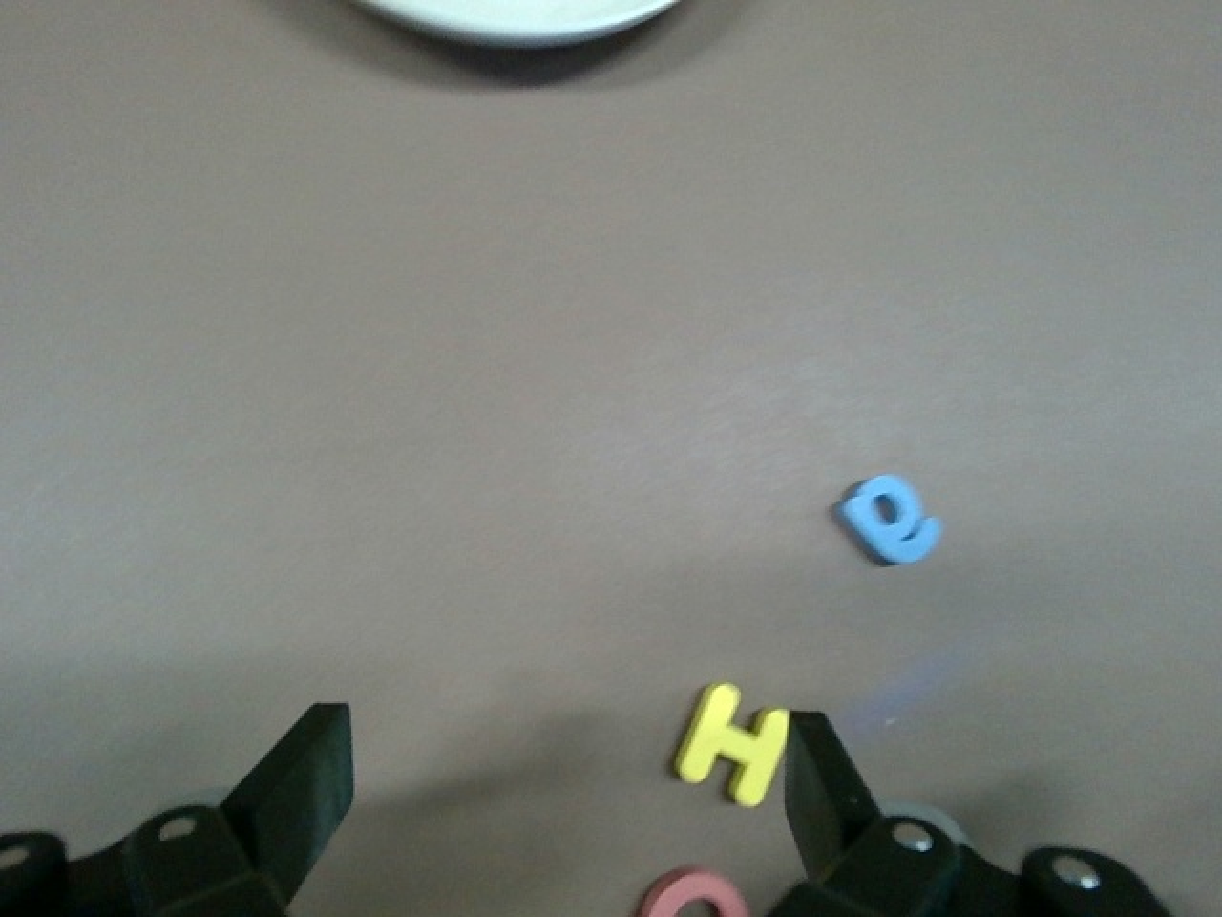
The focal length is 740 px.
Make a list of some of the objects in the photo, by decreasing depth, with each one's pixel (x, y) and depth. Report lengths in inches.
blue letter: [884, 512]; 10.4 in
yellow letter H: [757, 751]; 9.4 in

